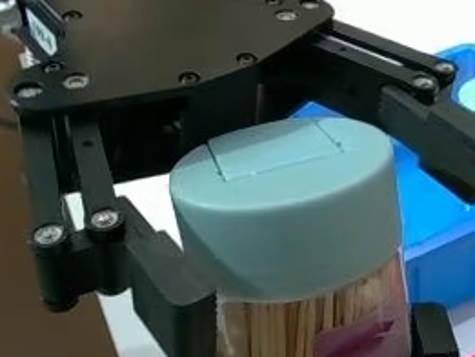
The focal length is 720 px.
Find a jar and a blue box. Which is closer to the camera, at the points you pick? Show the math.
Jar: at (286, 203), depth ≈ 12.8 cm
Blue box: at (464, 248), depth ≈ 41.6 cm
Compare the depths: 12.8 < 41.6
Answer: jar
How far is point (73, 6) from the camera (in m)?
0.19
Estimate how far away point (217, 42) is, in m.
0.18
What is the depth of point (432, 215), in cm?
51.9
